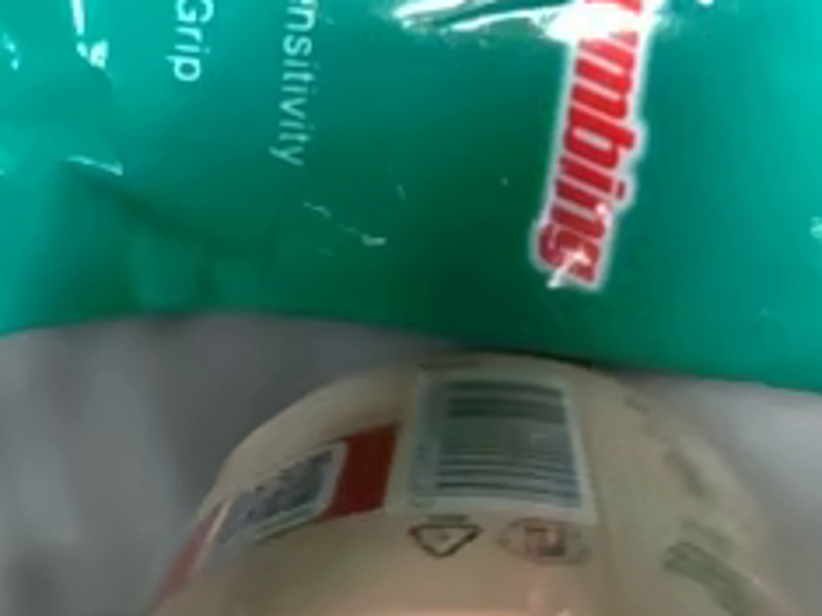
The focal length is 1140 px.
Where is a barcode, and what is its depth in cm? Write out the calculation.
Pixel: (498, 453)
Edge pixels: (422, 442), (579, 446)
Span in the image = sqrt((579 - 422)^2 + (446 - 442)^2) = 157 px
Actual span ≈ 1.3 cm
Distance from the camera = focal length * actual span / span in the image = 1140 * 1.3 / 157 = 9.4 cm
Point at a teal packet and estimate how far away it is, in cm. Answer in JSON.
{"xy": [487, 54], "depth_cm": 9.5}
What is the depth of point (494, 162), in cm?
9.9
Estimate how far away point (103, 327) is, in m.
0.123
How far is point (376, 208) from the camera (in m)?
0.102
